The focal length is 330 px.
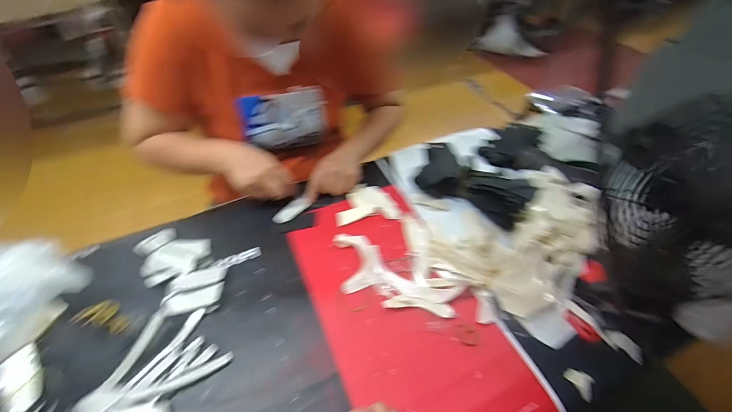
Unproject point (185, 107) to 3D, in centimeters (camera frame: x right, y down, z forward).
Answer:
(-31.6, -17.2, 56.9)

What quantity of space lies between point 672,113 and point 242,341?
0.669m

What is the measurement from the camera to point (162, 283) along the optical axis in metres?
0.480

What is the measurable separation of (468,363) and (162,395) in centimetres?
37.7

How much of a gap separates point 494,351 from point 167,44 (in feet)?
2.102

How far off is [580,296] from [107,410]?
1.984 feet

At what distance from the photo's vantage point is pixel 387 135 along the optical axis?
28.58 inches

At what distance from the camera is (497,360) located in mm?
426

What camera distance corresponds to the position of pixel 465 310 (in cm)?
46.4

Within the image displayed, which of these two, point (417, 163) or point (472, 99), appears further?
point (472, 99)

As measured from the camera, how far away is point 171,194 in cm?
156.8

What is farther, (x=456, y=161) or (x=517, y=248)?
(x=456, y=161)

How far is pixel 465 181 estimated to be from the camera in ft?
1.941

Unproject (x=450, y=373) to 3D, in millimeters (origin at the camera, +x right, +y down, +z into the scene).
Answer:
(109, 215, 419)

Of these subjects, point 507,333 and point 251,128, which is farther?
point 251,128

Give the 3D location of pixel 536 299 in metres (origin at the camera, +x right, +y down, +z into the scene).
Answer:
(0.242, 0.132, 0.462)

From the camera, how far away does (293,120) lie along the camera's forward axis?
1.987 ft

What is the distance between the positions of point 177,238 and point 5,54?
2210 millimetres

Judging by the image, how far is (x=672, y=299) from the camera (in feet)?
1.290

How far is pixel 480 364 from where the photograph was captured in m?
0.424

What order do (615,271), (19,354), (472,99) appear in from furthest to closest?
1. (472,99)
2. (615,271)
3. (19,354)

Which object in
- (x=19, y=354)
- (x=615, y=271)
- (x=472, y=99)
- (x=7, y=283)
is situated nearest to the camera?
(x=19, y=354)

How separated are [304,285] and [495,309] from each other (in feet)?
0.911
